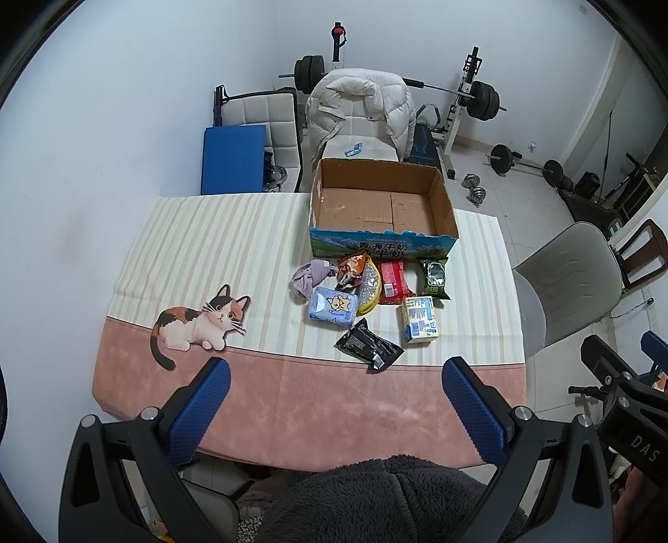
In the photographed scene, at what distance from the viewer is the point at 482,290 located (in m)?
0.629

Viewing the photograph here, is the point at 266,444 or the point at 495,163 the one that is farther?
the point at 495,163

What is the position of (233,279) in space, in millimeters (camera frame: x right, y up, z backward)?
(-263, -3, -617)

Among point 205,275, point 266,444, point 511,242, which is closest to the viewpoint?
point 266,444

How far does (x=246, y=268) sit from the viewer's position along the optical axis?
63.2 centimetres

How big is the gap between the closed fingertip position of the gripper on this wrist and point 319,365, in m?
0.438

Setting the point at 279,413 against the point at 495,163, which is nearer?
the point at 279,413

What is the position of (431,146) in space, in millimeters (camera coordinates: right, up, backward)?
(823, 1134, -1879)

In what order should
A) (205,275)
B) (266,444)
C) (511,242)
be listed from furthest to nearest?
1. (511,242)
2. (205,275)
3. (266,444)

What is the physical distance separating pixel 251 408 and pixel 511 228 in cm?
231.2

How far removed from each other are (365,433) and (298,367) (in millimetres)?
209

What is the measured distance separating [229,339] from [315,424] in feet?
0.897

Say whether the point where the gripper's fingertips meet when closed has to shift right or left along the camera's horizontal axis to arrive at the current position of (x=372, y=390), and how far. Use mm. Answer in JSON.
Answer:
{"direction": "right", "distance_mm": 80}

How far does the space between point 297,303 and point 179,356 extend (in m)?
0.328

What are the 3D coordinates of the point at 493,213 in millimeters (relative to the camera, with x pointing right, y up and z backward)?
(1381, 566, -1889)

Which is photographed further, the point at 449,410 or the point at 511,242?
the point at 511,242

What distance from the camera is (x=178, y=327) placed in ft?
1.789

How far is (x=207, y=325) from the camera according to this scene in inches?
21.89

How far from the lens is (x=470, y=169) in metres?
2.116

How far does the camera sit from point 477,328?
582 mm

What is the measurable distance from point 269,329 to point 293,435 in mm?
249

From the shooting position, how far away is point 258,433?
0.458m

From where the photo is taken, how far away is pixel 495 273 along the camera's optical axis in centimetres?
65.2

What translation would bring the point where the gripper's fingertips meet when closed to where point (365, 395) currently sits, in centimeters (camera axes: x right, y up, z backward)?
(6.5, -22.1, -38.1)

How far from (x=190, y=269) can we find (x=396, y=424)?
0.653 m

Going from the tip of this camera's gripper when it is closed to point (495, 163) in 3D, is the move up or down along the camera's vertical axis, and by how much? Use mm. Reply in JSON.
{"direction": "up", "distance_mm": 1260}

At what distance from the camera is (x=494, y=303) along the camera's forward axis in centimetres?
61.2
